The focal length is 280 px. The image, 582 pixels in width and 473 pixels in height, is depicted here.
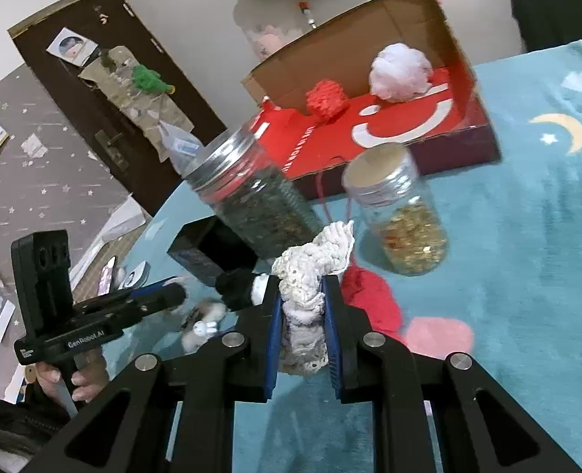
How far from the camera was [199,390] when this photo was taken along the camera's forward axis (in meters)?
0.061

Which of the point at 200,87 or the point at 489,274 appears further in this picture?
the point at 200,87

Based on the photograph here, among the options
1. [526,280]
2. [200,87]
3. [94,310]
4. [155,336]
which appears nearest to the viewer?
[526,280]

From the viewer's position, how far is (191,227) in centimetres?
28.2

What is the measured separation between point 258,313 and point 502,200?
0.588 feet

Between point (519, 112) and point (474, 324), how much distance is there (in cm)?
21.7

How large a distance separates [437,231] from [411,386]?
0.120 metres

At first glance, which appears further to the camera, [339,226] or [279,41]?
[279,41]

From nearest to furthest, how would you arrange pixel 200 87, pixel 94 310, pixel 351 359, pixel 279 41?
pixel 351 359
pixel 94 310
pixel 279 41
pixel 200 87

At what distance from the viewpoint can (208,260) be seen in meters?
0.256

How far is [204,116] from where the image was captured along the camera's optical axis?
1.662 m

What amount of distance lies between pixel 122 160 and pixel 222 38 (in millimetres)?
860

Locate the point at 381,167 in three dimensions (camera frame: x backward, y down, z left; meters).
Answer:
(-0.139, -0.035, -0.047)

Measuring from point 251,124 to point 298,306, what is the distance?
0.424 meters

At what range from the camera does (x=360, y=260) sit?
21.1cm

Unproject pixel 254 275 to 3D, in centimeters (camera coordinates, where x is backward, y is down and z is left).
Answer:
(-24.1, 3.4, 3.1)

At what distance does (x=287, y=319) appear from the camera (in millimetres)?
107

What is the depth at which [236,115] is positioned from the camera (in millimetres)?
1700

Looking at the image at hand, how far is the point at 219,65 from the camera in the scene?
4.689 feet

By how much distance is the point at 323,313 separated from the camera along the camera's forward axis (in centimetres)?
10.9

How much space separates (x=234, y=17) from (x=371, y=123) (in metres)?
1.328

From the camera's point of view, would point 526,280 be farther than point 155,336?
No

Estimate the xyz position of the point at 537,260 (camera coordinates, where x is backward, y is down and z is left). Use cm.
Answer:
(-11.9, 1.8, -14.2)
